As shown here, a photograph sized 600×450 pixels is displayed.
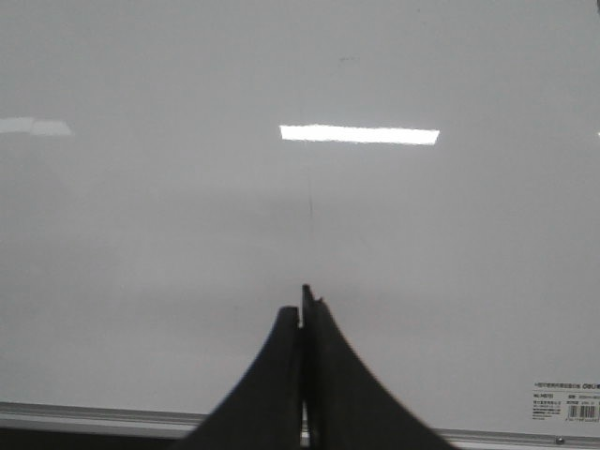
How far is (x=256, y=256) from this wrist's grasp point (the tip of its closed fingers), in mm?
202

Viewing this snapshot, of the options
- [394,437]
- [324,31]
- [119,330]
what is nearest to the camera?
[394,437]

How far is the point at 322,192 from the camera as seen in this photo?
0.308m

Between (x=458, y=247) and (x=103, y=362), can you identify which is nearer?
(x=458, y=247)

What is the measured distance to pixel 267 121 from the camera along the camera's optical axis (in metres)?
0.304

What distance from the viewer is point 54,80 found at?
0.309 meters

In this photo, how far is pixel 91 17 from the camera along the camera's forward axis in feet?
0.992

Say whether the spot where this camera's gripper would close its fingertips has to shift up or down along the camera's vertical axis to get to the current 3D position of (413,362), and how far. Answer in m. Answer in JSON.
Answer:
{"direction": "down", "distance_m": 0.071}

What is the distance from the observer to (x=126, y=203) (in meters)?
0.317

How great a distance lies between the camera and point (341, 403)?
0.236ft

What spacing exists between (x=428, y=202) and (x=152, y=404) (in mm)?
243

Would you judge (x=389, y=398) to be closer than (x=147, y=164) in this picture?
Yes

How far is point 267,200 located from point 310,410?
0.743ft

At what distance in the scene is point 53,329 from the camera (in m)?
0.332

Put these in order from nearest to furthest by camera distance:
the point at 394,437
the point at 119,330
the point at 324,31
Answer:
1. the point at 394,437
2. the point at 324,31
3. the point at 119,330

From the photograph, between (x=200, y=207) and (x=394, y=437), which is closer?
(x=394, y=437)

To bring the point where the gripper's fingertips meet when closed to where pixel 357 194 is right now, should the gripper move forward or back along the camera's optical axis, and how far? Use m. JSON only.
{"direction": "forward", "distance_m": 0.191}

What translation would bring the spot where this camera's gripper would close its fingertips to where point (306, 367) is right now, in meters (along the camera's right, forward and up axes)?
(-0.001, -0.028, 0.003)

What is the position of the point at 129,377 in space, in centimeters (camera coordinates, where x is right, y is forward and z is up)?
(-12.0, 33.5, -11.7)

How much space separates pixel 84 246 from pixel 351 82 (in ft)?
0.698

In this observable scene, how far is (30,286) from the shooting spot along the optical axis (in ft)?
1.080

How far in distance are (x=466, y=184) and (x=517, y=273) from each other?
69 millimetres

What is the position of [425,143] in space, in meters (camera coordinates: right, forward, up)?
(0.083, 0.300, 0.046)

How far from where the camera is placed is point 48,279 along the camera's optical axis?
0.328 m

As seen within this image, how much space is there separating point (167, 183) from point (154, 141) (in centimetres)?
2.9

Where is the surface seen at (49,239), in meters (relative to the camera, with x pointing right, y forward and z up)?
(-0.172, 0.324, -0.018)

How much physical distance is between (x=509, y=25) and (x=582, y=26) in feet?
0.147
